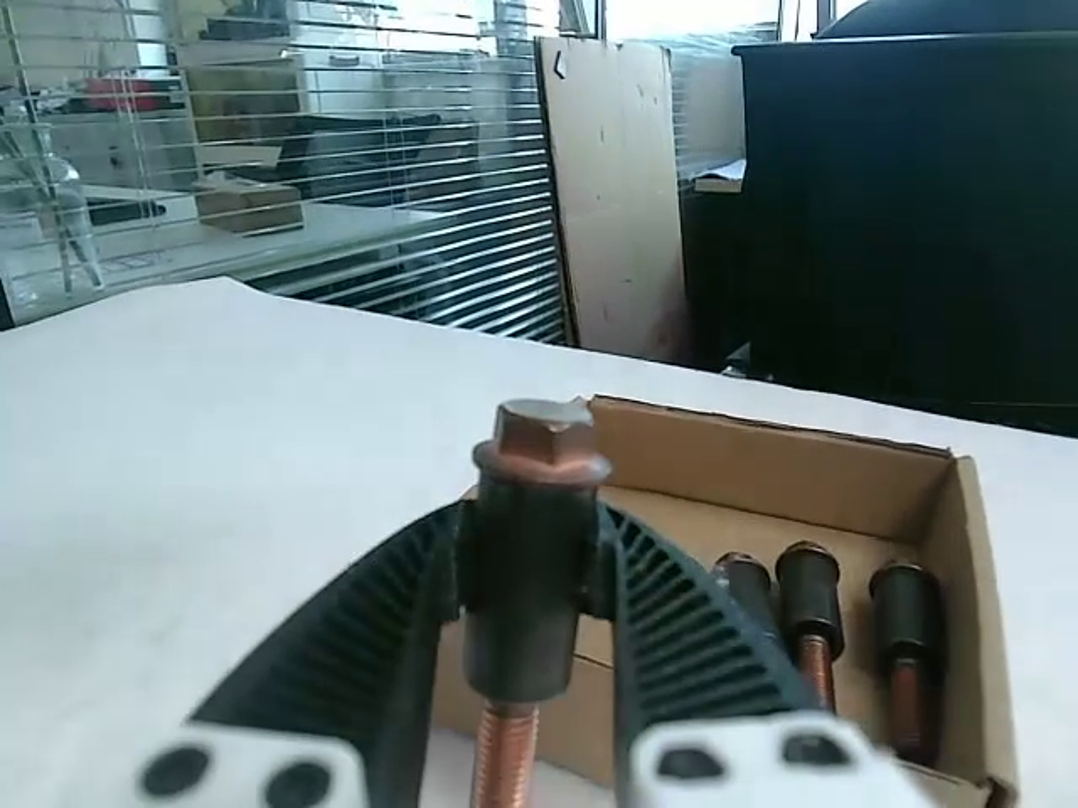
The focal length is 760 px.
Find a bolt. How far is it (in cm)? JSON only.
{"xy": [805, 571], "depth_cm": 24.6}
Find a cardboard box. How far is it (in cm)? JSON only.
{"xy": [720, 483], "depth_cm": 31.4}
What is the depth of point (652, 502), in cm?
32.7
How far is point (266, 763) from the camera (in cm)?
7.1
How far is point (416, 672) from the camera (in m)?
0.092
